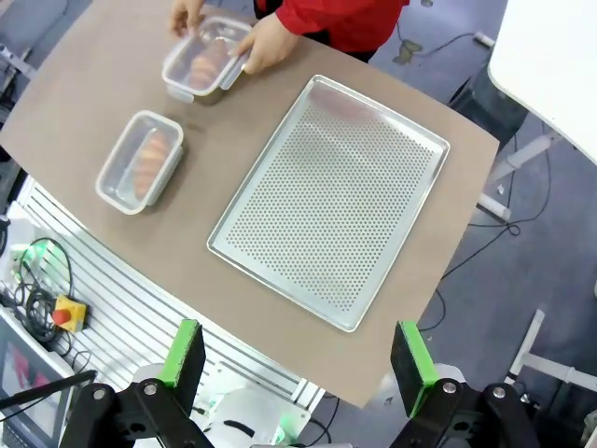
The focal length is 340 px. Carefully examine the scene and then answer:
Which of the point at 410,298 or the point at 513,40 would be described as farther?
the point at 513,40

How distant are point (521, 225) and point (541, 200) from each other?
206 mm

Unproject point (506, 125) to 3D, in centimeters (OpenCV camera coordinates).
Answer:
(79.7, -40.2, 109.0)

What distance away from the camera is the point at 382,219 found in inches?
23.60

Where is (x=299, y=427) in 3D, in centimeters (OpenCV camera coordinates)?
(0.0, 43.9, 66.8)

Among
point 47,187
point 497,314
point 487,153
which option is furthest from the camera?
point 497,314

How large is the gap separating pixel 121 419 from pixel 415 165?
62.3cm

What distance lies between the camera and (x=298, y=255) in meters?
0.598

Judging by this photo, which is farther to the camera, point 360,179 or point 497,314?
point 497,314

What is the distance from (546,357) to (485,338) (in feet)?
1.437

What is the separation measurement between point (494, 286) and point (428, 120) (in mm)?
1173

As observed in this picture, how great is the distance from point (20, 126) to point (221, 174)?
26.19 inches

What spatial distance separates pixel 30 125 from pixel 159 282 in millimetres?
613

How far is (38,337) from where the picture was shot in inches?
27.96

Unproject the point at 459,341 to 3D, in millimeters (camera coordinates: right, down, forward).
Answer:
(753, 523, 1418)

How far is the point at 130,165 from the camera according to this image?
63.2 centimetres

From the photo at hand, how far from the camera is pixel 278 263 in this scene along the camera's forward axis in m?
0.598

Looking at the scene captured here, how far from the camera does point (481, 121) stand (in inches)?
45.76

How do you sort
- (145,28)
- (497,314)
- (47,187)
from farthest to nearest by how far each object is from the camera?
(497,314), (145,28), (47,187)

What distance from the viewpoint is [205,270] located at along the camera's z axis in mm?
604

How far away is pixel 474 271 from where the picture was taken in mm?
1457

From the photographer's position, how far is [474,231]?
1481 mm
